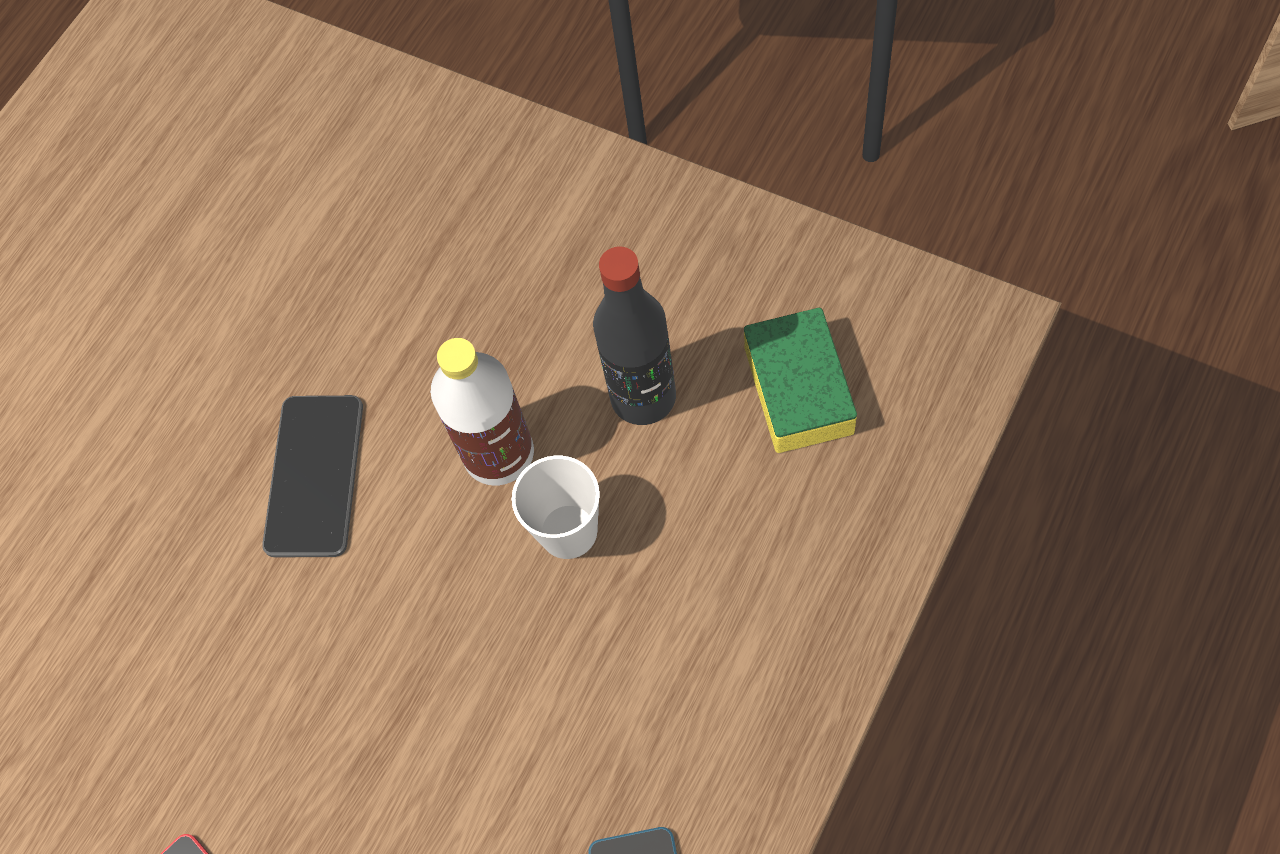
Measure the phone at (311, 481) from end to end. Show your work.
Real size ≈ 15.2 cm
Opposite edges: (303, 556), (321, 396)
Size in the image = √((321 − 303)² + (556 − 396)²) = 161 px
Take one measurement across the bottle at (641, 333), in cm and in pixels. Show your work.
Real size ≈ 5.8 cm
Opposite edges: (596, 341), (667, 330)
Size in the image = √((667 − 596)² + (341 − 330)²) = 72 px
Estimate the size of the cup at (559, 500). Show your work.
Real size ≈ 8.1 cm
Opposite edges: (526, 467), (595, 537)
Size in the image = √((595 − 526)² + (537 − 467)²) = 98 px
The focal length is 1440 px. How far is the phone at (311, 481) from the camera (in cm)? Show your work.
Depth = focal length × real size ÷ size in the image = 1440 × 15.2 ÷ 161 = 136.0 cm
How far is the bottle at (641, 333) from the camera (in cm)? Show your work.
Depth = focal length × real size ÷ size in the image = 1440 × 5.8 ÷ 72 = 116.0 cm
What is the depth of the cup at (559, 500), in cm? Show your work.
Depth = focal length × real size ÷ size in the image = 1440 × 8.1 ÷ 98 = 119.0 cm
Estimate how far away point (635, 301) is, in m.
1.126
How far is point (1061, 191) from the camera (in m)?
2.282
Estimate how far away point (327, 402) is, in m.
1.321
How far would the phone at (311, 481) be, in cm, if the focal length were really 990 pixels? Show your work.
Depth = focal length × real size ÷ size in the image = 990 × 15.2 ÷ 161 = 93.5 cm
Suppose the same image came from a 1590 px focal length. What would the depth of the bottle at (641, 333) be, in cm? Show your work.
Depth = focal length × real size ÷ size in the image = 1590 × 5.8 ÷ 72 = 128.1 cm
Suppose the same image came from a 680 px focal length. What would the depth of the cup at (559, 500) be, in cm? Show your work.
Depth = focal length × real size ÷ size in the image = 680 × 8.1 ÷ 98 = 56.2 cm
